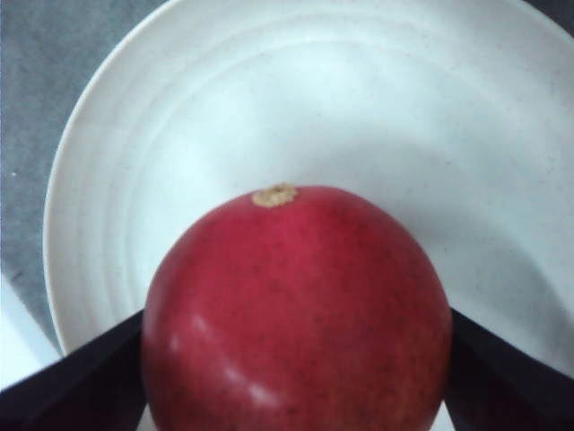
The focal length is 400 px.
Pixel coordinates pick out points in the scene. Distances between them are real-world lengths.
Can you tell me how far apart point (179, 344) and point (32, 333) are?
6.55 inches

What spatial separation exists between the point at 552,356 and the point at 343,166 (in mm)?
92

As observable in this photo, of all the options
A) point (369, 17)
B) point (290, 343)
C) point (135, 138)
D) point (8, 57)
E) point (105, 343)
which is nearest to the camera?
point (290, 343)

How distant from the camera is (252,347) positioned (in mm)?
72

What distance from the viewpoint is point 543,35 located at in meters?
0.103

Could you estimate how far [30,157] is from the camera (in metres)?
0.182

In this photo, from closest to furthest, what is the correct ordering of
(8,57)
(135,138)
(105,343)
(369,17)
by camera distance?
1. (105,343)
2. (369,17)
3. (135,138)
4. (8,57)

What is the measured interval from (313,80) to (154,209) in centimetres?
7.6

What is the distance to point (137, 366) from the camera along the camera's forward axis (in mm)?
97

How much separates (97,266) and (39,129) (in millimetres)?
70

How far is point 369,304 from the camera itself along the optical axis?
0.254 feet

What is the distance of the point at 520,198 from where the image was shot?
0.127m

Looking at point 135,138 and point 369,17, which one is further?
point 135,138

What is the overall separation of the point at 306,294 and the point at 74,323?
12.4cm

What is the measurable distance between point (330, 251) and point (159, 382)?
42 mm

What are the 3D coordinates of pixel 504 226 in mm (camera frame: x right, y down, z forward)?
(67, 4, 130)

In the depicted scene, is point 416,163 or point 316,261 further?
point 416,163

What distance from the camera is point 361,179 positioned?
140 mm

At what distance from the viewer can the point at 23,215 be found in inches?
7.44

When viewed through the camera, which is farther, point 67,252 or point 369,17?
point 67,252

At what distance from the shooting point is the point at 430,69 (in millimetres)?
125

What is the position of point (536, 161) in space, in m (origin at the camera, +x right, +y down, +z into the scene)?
(0.072, -0.016, 0.122)

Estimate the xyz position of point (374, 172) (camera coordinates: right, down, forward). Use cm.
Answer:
(2.7, -1.4, 13.9)
